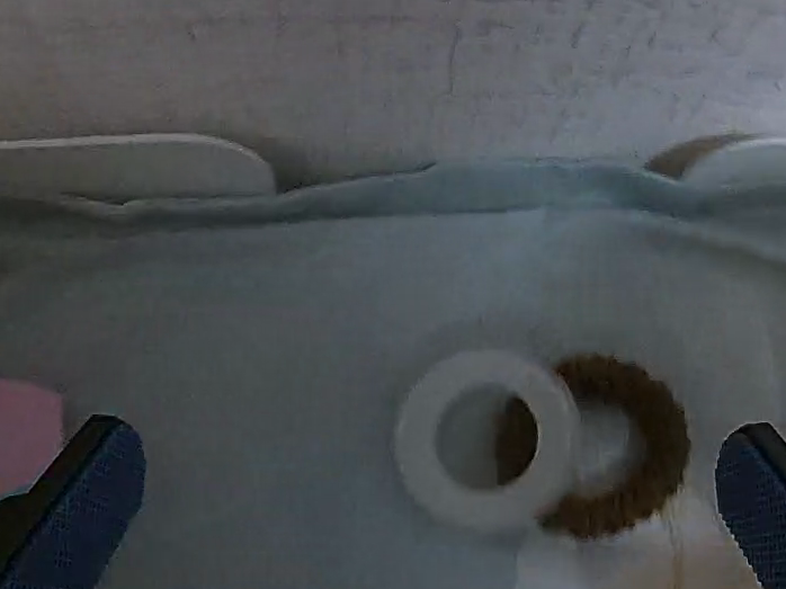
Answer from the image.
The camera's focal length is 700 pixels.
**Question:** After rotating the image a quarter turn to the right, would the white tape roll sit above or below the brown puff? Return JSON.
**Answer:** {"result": "above"}

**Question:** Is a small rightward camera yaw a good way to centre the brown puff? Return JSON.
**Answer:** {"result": "yes"}

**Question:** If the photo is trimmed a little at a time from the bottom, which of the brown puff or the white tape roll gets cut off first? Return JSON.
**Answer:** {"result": "the white tape roll"}

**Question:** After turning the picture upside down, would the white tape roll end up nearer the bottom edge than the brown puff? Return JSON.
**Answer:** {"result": "no"}

